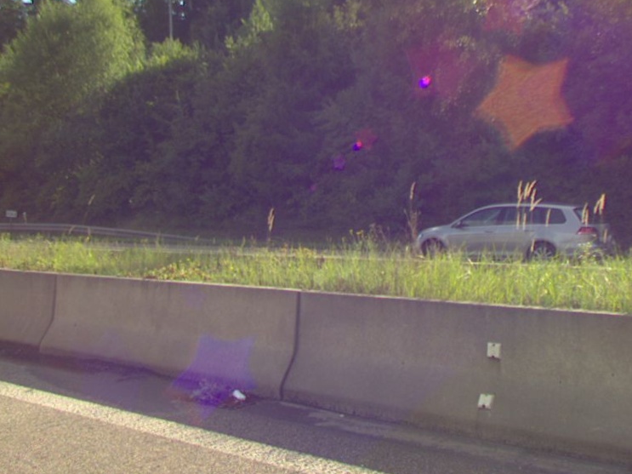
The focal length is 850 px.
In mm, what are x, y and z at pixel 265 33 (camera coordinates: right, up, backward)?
(-2205, 8607, -36630)

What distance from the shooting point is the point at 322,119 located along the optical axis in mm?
34490

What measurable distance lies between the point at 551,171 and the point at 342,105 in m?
9.18

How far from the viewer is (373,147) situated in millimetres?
33785

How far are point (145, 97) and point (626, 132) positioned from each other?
25.6 meters

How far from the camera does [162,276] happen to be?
8.19 m

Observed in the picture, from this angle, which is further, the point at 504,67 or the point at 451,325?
the point at 504,67

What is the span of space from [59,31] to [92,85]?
380 centimetres

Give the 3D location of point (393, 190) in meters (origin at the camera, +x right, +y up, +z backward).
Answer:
(2.85, 1.71, -31.61)

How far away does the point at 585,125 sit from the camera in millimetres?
27187

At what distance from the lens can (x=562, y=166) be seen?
28.8m

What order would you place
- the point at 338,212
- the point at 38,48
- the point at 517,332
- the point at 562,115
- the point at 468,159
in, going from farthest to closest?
the point at 38,48 > the point at 338,212 > the point at 468,159 > the point at 562,115 > the point at 517,332

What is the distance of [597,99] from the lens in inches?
1100

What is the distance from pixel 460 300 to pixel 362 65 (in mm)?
27730

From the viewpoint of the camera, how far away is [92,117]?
147 feet

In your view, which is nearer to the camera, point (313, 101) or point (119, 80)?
point (313, 101)

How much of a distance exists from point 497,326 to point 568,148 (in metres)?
23.9

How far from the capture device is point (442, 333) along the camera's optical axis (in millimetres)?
6027

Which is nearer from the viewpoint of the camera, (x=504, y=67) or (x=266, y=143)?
(x=504, y=67)

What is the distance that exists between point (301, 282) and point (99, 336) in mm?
2404

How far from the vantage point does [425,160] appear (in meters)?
31.0

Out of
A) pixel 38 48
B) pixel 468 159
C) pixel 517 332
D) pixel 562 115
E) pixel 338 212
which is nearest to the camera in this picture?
pixel 517 332

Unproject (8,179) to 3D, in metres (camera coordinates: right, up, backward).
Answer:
(-20.38, 3.64, -55.02)
